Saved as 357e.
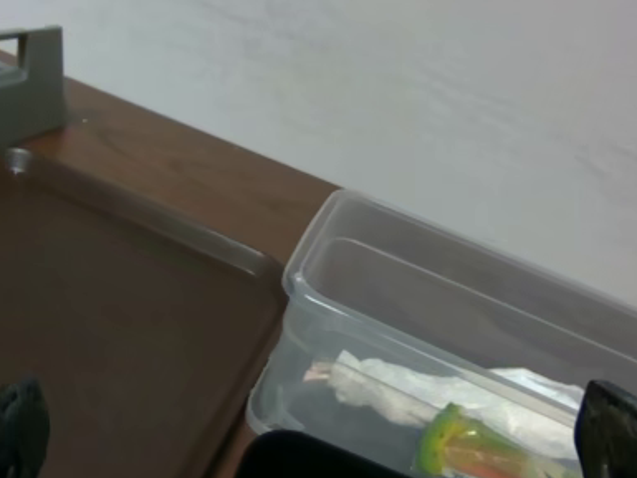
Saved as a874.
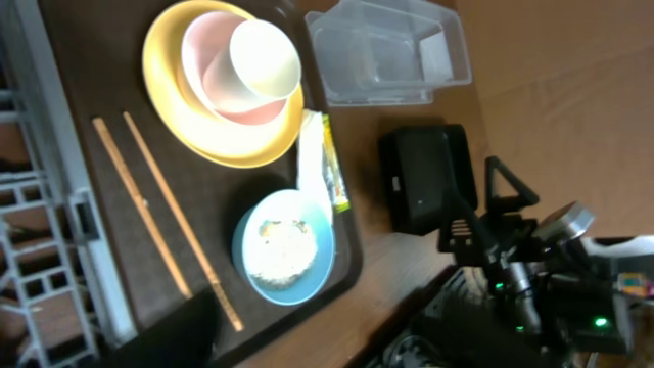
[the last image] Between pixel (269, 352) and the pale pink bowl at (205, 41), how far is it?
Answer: That's roughly 33.4 centimeters.
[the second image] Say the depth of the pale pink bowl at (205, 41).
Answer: I'd estimate 32.1 centimeters.
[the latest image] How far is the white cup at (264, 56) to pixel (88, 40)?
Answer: Roughly 15.1 centimeters.
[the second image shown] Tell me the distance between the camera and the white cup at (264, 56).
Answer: About 30.9 centimeters.
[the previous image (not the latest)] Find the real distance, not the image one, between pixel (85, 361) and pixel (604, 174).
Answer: Around 52.0 centimeters.
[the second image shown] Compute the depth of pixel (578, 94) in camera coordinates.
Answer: Depth: 75.2 centimeters.
